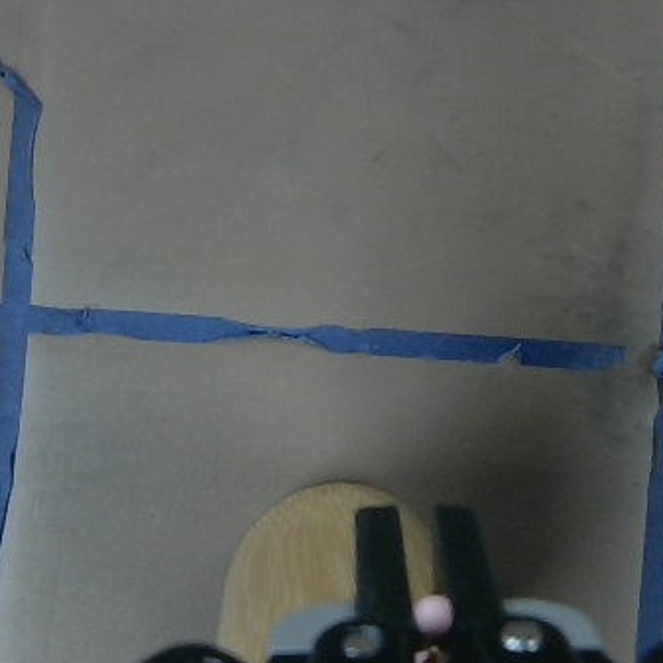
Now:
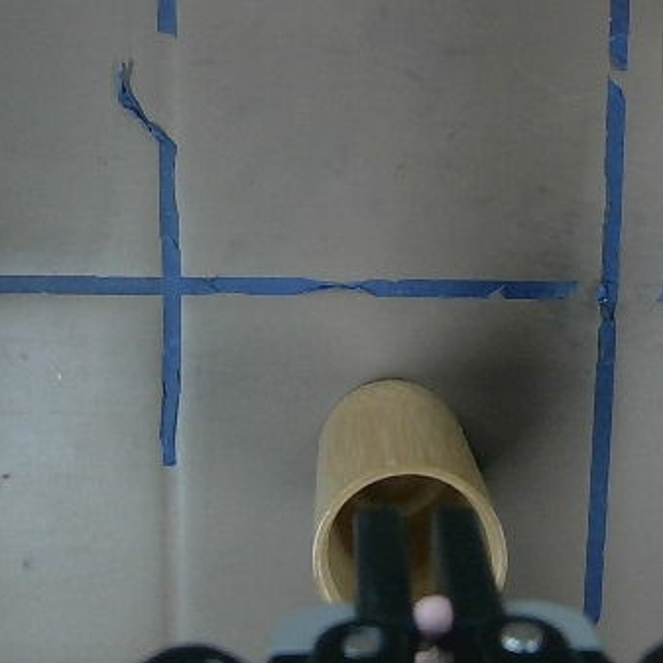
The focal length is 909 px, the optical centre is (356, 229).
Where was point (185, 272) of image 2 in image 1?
[38, 298]
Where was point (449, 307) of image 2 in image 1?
[438, 374]
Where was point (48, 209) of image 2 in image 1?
out of view
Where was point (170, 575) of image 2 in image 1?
out of view
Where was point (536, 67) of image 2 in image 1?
[578, 30]
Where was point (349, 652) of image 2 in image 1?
on the gripper
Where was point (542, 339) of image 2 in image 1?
[572, 429]
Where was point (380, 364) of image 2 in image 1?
[329, 458]
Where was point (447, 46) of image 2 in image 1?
out of view
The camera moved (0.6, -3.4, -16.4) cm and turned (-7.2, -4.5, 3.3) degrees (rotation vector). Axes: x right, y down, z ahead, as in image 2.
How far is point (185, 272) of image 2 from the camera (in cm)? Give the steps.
In image 1: (38, 298)
Lens distortion: small
With the camera's turn undone = (38, 298) rotated by (7.2, 4.5, -3.3) degrees = (118, 199)
Parallax in y = 199 - 272 = -73 px
Pixels from centre = 199 - 229 = -30 px
Depth = (focal length * move down - pixels from centre * move ahead) / parallax = (909 * (-3.4) - (-30) * (-16.4)) / (-73) = (-3090.6 - 492) / (-73) = -3582.6 / (-73) = 49.1 cm
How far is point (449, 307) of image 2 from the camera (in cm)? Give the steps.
In image 1: (438, 374)
Lens distortion: small
With the camera's turn undone = (438, 374) rotated by (7.2, 4.5, -3.3) degrees = (514, 252)
Parallax in x = 514 - 449 = 65 px
Pixels from centre = 514 - 356 = 158 px
Depth = (focal length * move right - pixels from centre * move ahead) / parallax = (909 * 0.6 - 158 * (-16.4)) / 65 = (545.4 - (-2591.2)) / 65 = 3136.6 / 65 = 48.3 cm
